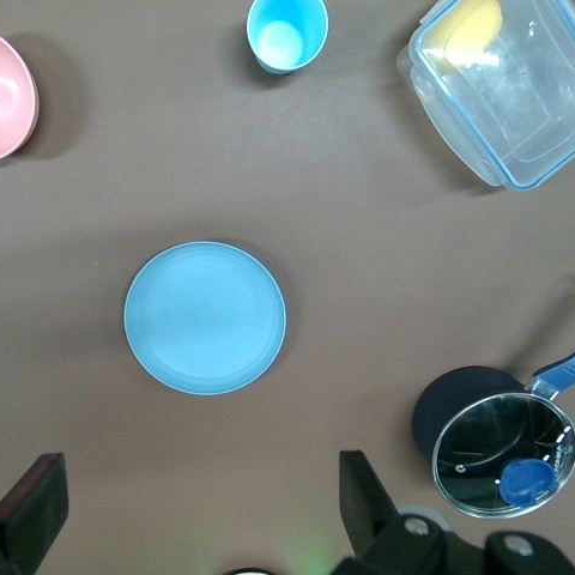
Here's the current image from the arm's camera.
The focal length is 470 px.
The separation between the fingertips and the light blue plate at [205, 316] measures 430 mm.
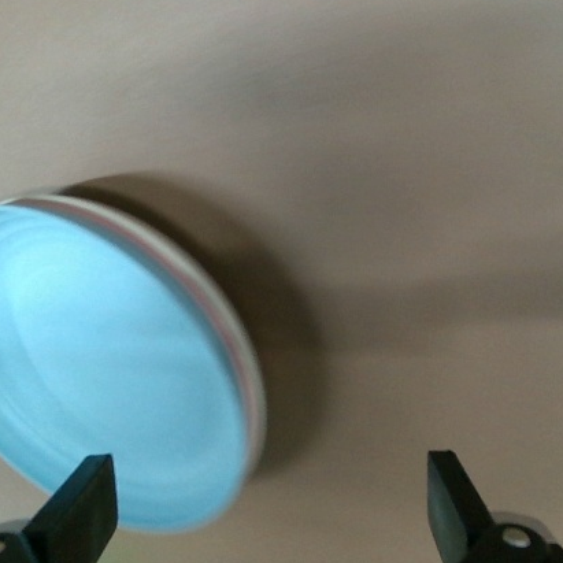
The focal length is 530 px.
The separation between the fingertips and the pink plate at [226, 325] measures 81 mm.
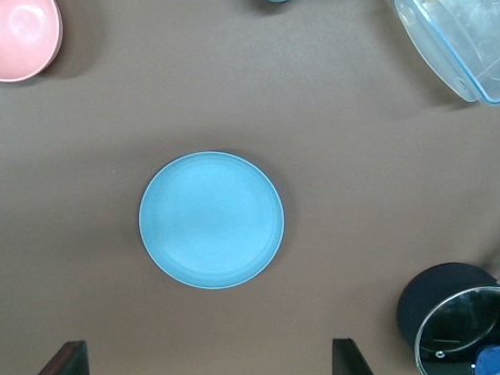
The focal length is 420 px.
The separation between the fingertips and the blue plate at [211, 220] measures 431 mm.
